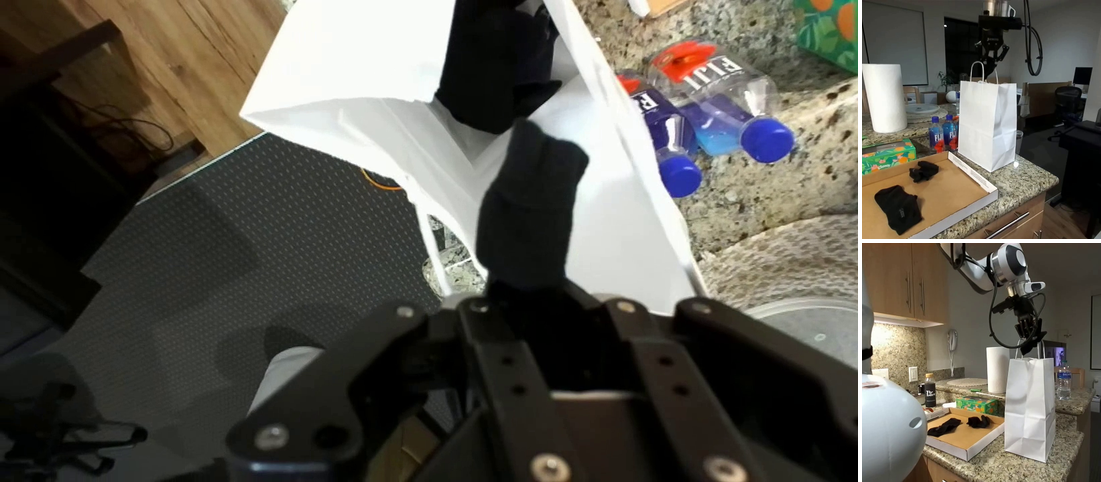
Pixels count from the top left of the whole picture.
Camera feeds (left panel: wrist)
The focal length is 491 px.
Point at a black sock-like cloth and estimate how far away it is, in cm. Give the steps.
Position in the image: (530, 207)
Edges: (483, 196), (573, 214)
Apparent span = sqrt((573 - 483)^2 + (214 - 196)^2) = 92 px
True span: about 2.5 cm
Depth = focal length * true span / apparent span = 491 * 2.5 / 92 = 13.3 cm
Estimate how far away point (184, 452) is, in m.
2.405
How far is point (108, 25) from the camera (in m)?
1.253
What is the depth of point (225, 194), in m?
1.555
